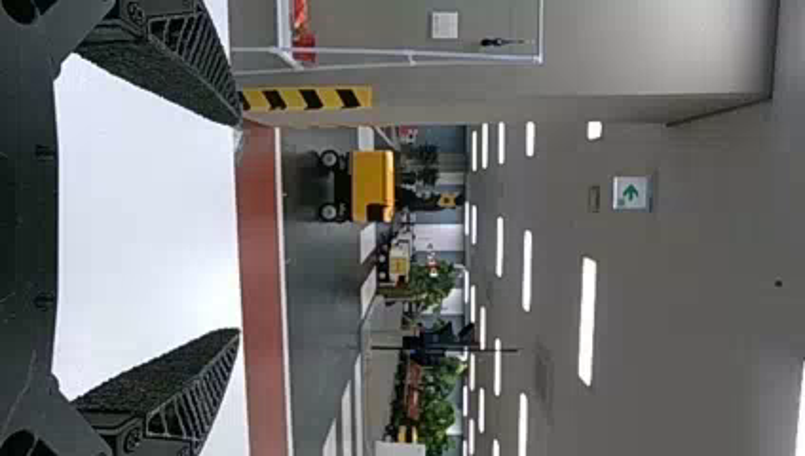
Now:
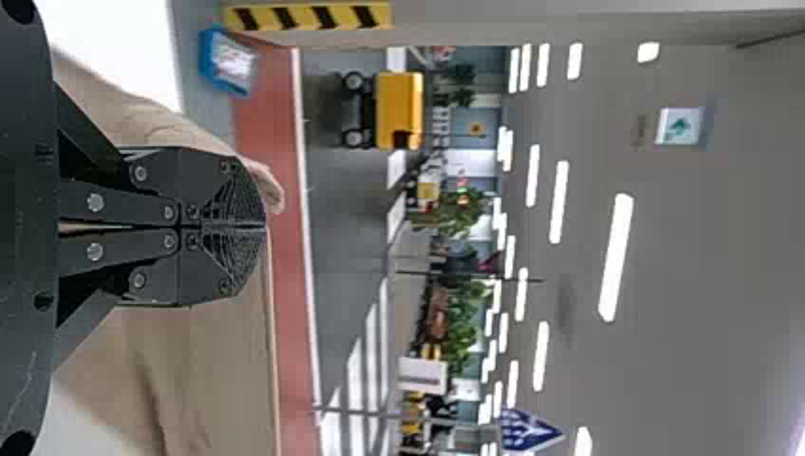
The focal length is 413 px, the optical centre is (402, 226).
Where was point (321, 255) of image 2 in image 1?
[298, 329]
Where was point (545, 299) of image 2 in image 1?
[522, 368]
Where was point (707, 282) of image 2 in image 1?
[675, 335]
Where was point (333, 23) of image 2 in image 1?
[320, 104]
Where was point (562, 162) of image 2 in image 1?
[527, 231]
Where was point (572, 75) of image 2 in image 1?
[529, 152]
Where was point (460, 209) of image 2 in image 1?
[431, 282]
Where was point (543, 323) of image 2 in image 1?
[522, 396]
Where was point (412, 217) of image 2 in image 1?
[385, 291]
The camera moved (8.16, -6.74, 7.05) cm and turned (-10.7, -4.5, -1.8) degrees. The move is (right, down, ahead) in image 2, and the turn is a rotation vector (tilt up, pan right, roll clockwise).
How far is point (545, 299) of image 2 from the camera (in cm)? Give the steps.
In image 1: (522, 368)
Lens distortion: small
Corrected for the turn = (522, 368) rotated by (10.7, 4.5, 1.8) degrees = (548, 293)
Parallax in y = 293 − 299 = -6 px, too small to triangulate
Depth ≈ 702.8 cm
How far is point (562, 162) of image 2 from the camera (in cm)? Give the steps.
In image 1: (527, 231)
Lens distortion: small
Corrected for the turn = (527, 231) rotated by (10.7, 4.5, 1.8) degrees = (567, 157)
Parallax in x = 567 − 562 = 5 px, too small to triangulate
Depth ≈ 621.7 cm
